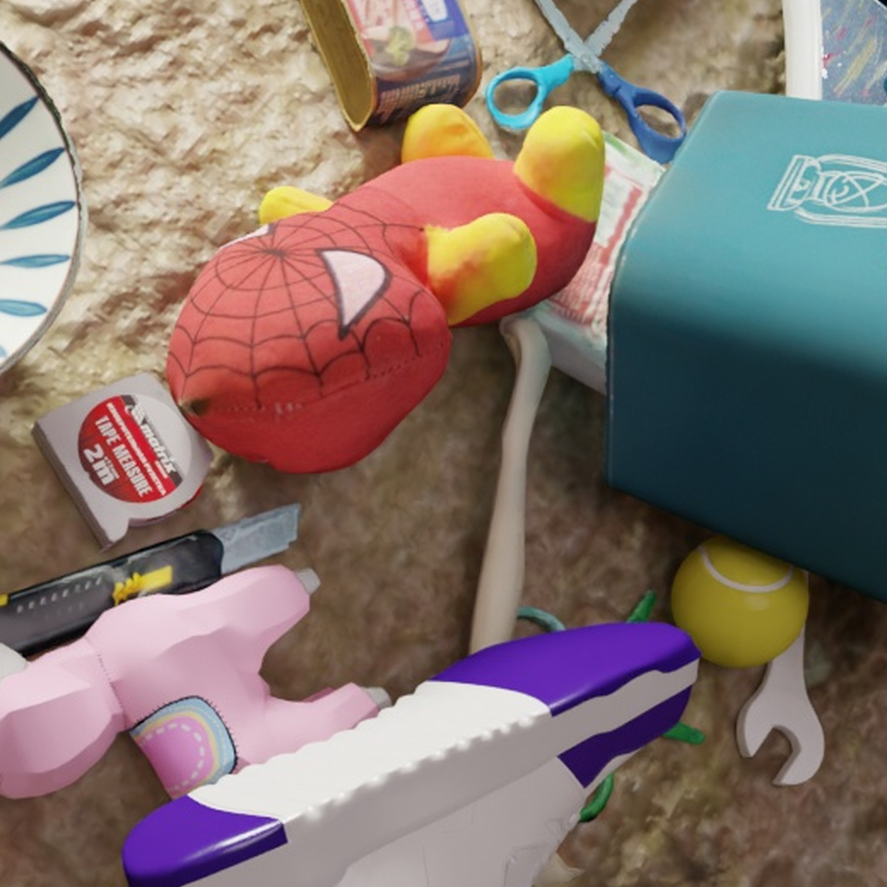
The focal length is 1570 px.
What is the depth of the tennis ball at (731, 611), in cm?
75.1
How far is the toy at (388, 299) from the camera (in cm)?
67.6
